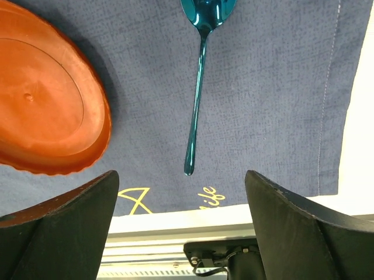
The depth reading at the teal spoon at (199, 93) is two hundred three millimetres.
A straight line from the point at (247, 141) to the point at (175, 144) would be seventy-three millimetres long.
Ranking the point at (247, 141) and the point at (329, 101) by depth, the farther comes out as the point at (247, 141).
